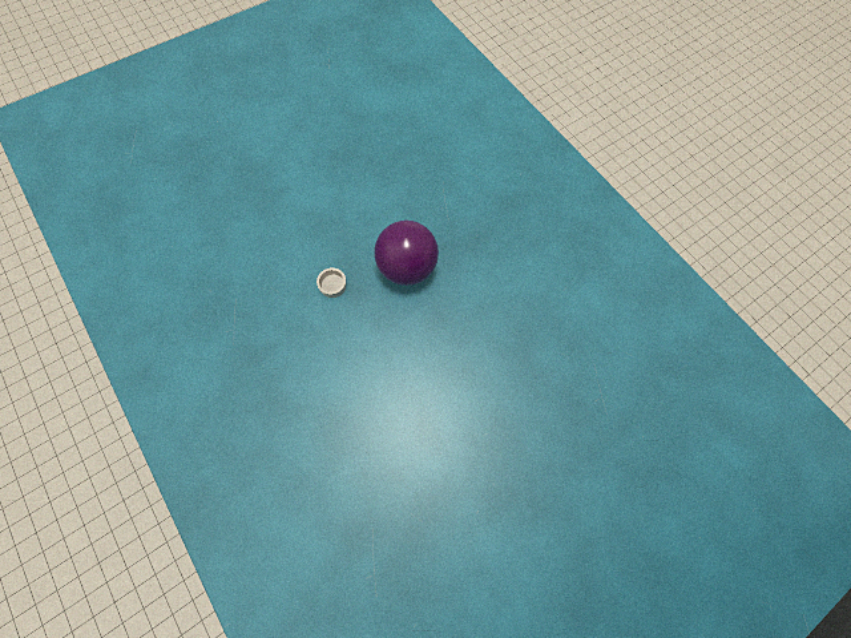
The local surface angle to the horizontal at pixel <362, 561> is 0°.
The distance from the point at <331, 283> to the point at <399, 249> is 9.6 cm.
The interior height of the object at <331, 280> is 1.0 cm.
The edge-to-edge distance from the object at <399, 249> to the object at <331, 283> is 3.7 cm.
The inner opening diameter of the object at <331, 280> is 2.5 cm.
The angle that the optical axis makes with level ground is 70°.
